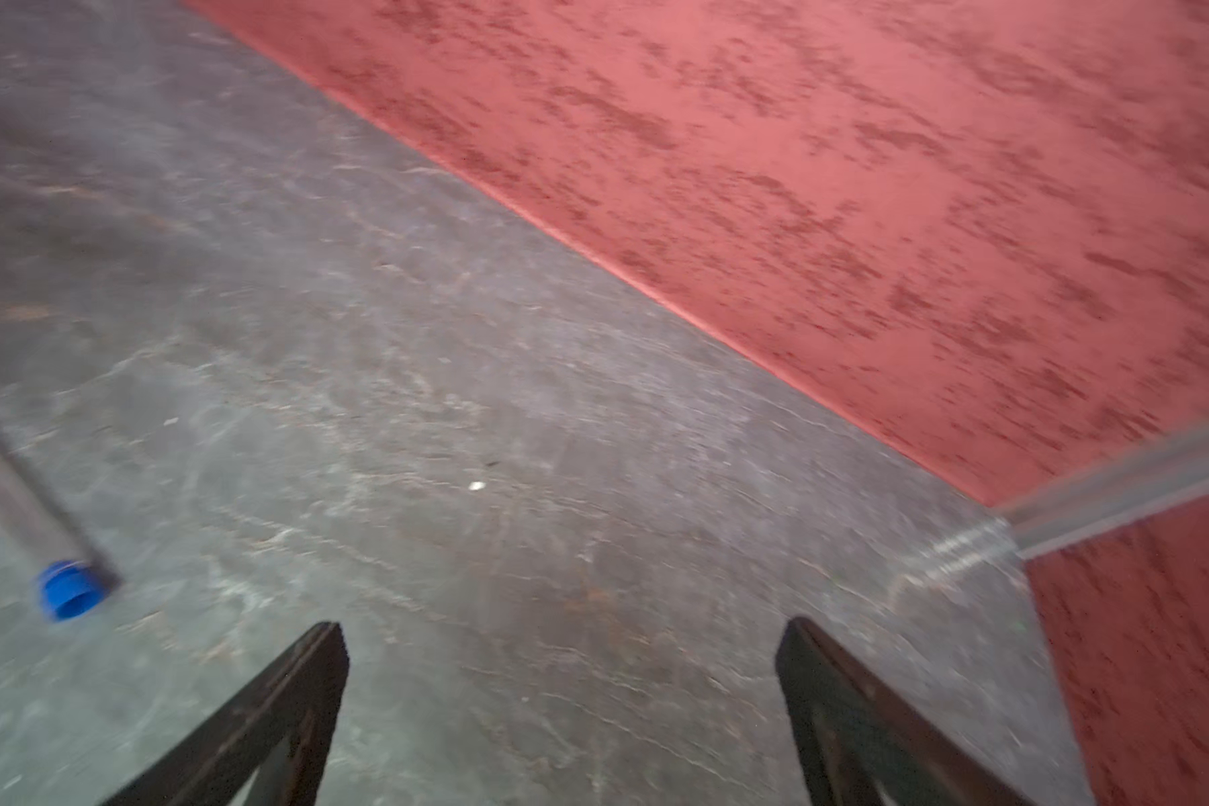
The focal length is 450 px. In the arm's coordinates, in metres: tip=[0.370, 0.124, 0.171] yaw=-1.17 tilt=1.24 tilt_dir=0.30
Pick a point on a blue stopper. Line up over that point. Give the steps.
Blue stopper: pixel (69, 583)
Spot straight below the gripper: (455, 761)
Gap right in the picture ≈ -0.170 m
Gap up in the picture ≈ 0.045 m
Picture right, in the arm's axes = (cos(yaw), sin(yaw)) = (cos(-1.17), sin(-1.17)) = (0.390, -0.921)
Picture up, in the arm's axes = (-sin(yaw), cos(yaw)) = (0.921, 0.390)
Move = gap right × picture right + gap up × picture up = -0.170 × (0.390, -0.921) + 0.045 × (0.921, 0.390) = (-0.025, 0.174) m
New position = tip + move = (0.370, 0.124) + (-0.025, 0.174) = (0.345, 0.298) m
Distance to move = √((-0.025)² + 0.174²) = 0.176 m
Already lined up (within 0.02 m)? 0.176 ≥ 0.02, so no
